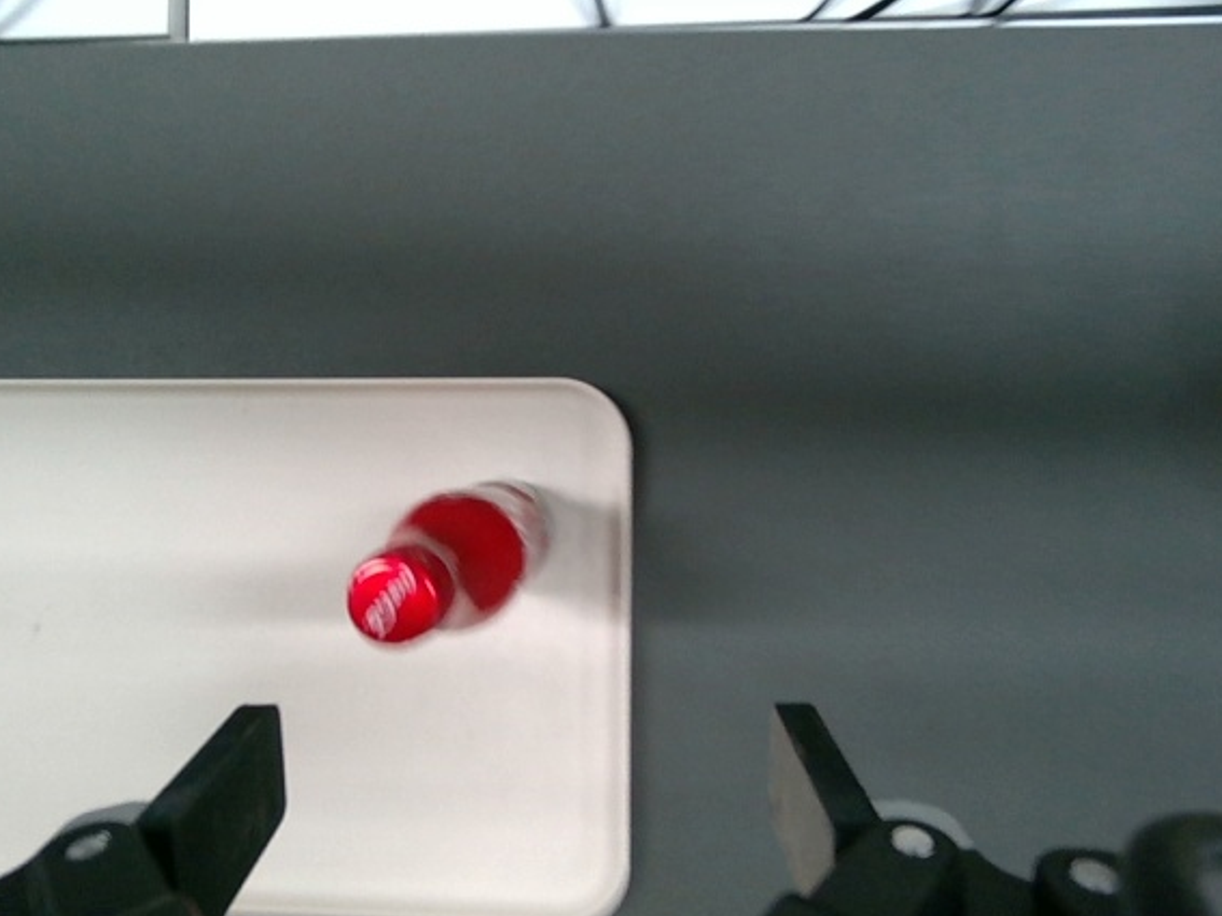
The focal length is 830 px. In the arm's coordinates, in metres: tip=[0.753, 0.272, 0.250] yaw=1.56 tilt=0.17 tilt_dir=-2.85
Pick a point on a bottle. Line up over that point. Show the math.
Bottle: at (457, 557)
Where the gripper would land: (582, 560)
Error right in the image ~ -0.034 m
Error up in the image ~ 0.018 m
Image right, in the arm's axes = (cos(yaw), sin(yaw)) = (cos(1.56), sin(1.56)) = (0.011, 1.000)
Image up, in the arm's axes = (-sin(yaw), cos(yaw)) = (-1.000, 0.011)
Move = error right * image right + error up * image up = -0.034 * (0.011, 1.000) + 0.018 * (-1.000, 0.011) = (-0.018, -0.034) m
New position = tip + move = (0.753, 0.272) + (-0.018, -0.034) = (0.735, 0.238) m
Distance to move = sqrt((-0.018)**2 + (-0.034)**2) = 0.038 m
Lined up already (within 0.02 m)? 0.038 >= 0.02, so no
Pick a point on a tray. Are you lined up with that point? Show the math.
Tray: at (126, 557)
Where the gripper would land: (582, 560)
Error right in the image ~ -0.236 m
Error up in the image ~ 0.004 m
Image right, in the arm's axes = (cos(yaw), sin(yaw)) = (cos(1.56), sin(1.56)) = (0.011, 1.000)
Image up, in the arm's axes = (-sin(yaw), cos(yaw)) = (-1.000, 0.011)
Move = error right * image right + error up * image up = -0.236 * (0.011, 1.000) + 0.004 * (-1.000, 0.011) = (-0.007, -0.236) m
New position = tip + move = (0.753, 0.272) + (-0.007, -0.236) = (0.746, 0.036) m
Distance to move = sqrt((-0.007)**2 + (-0.236)**2) = 0.236 m
Lined up (within 0.02 m)? 0.236 >= 0.02, so no
